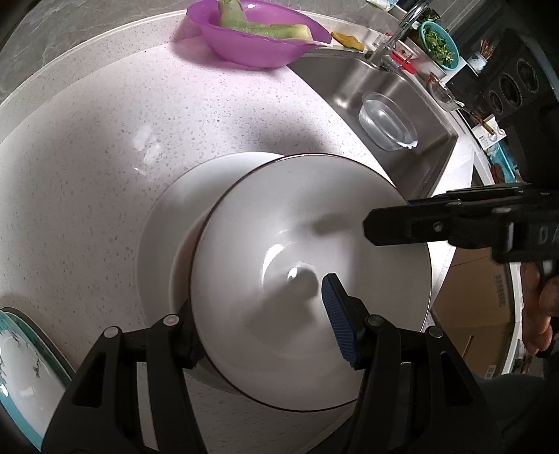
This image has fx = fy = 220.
**Question:** What's the camera's distance to the surface at (123,296)? Answer in a sentence.
**Answer:** The range from the camera to the surface at (123,296) is 11.6 cm.

**Question:** Compare the surface at (271,129) with the surface at (360,313): which one is closer to the camera? Answer in a sentence.
**Answer:** Of the two, the surface at (271,129) and the surface at (360,313), the one nearest the camera is the surface at (360,313).

**Question:** farther from camera: the surface at (112,288) or the surface at (190,335)? Answer in a sentence.
**Answer:** From the camera's viewpoint, the farther of the surface at (112,288) and the surface at (190,335) is the surface at (112,288).

**Question:** Check whether the distance from the camera to the surface at (223,141) is below 30 cm. (Y/N)
**Answer:** Y

**Question:** Estimate the distance between the camera and the surface at (204,153). Answer in a sentence.
**Answer:** Looking through the camera, the surface at (204,153) is about 16.9 cm away.

